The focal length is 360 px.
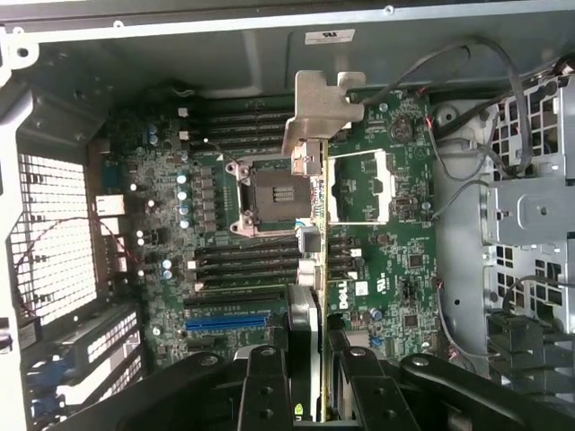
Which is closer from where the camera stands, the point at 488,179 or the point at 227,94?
the point at 227,94

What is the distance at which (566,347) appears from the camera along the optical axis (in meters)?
0.27

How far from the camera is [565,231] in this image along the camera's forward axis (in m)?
0.26

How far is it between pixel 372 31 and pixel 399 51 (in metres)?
0.04

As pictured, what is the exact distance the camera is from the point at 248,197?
1.079 feet

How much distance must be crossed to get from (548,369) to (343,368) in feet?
0.84

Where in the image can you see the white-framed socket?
[360,188]

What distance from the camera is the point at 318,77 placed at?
0.12 metres

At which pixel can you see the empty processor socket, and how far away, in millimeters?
(269, 193), 328 millimeters

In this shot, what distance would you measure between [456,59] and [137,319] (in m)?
0.35

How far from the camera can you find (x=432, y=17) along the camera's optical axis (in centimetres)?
18.3

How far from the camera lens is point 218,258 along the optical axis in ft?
1.08

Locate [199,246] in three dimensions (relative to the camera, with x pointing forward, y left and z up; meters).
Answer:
(0.332, 0.081, -0.025)

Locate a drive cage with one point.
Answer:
(529, 206)

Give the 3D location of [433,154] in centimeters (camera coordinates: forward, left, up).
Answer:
(33.6, -14.0, 6.2)

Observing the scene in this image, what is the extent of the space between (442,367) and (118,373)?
0.27 metres

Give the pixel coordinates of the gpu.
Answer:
[318, 224]

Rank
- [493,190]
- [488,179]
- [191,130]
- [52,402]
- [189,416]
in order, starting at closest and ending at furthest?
[189,416] < [52,402] < [493,190] < [191,130] < [488,179]

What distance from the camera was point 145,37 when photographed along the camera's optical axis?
0.596 ft

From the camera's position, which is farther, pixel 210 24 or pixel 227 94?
pixel 227 94

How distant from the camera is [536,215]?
25.6cm
